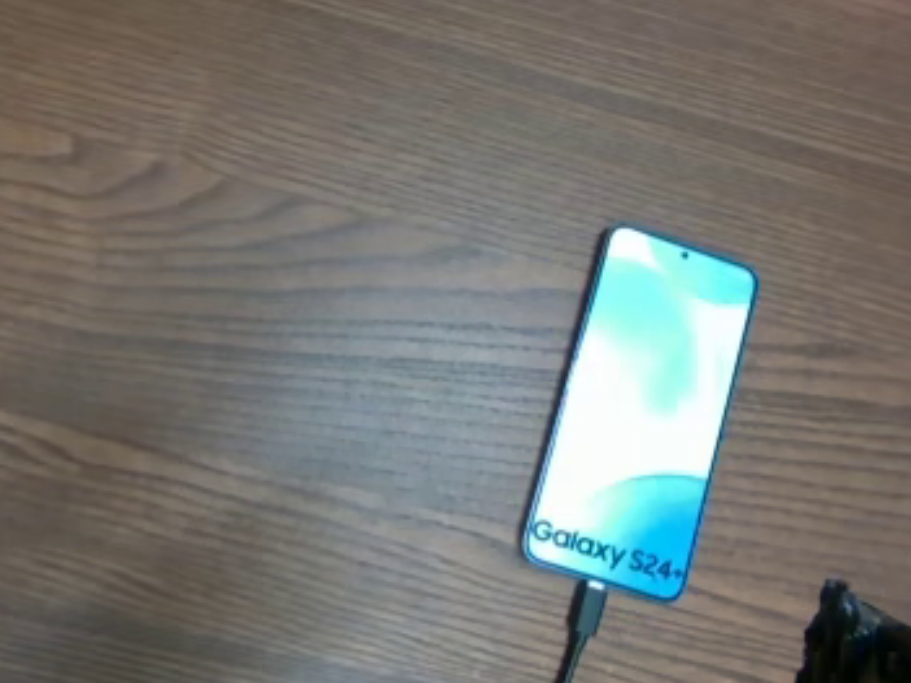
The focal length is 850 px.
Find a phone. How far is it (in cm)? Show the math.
Pixel: (613, 520)
Edges: (598, 581), (687, 244)
Size in pixels = √((687 − 598)² + (581 − 244)²) = 349 px
Actual size ≈ 15.7 cm
Distance = focal length × actual size / size in pixels = 850 × 15.7 / 349 = 38.2 cm
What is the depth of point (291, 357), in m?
0.368
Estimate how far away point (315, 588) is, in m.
0.358
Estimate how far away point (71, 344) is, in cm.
35.9
